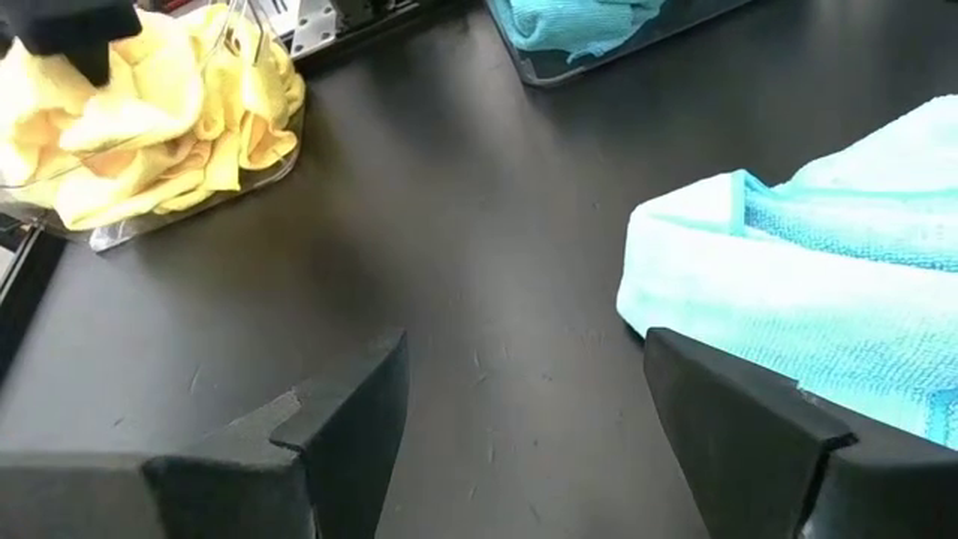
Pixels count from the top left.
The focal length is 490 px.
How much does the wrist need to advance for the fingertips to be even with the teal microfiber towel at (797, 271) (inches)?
roughly 2.6in
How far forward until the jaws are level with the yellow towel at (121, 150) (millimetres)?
roughly 268mm
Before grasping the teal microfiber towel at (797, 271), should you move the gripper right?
yep
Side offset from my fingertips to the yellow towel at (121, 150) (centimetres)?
left by 27.9cm
